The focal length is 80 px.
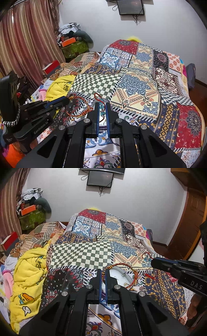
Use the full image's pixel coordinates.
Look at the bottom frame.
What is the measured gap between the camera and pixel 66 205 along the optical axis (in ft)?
3.80

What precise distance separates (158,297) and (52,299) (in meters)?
0.37

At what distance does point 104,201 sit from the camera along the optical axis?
1179 mm

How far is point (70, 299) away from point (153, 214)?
1.83 meters

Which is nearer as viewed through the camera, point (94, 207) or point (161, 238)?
point (94, 207)

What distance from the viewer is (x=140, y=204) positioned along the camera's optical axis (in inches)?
46.66

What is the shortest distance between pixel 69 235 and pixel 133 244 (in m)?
0.46

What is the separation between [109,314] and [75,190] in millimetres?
1559

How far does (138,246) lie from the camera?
1.919 ft

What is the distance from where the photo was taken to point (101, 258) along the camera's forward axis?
0.28m

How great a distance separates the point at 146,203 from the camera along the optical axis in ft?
3.81

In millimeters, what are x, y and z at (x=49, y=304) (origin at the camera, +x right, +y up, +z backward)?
(-48, -48, -47)

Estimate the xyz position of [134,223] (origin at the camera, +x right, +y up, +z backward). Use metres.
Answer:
(0.336, 0.311, -0.788)

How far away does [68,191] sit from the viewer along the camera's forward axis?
3.256 ft

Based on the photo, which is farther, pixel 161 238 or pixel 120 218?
pixel 161 238

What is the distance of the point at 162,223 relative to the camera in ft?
4.60

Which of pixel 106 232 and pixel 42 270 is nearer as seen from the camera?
pixel 42 270
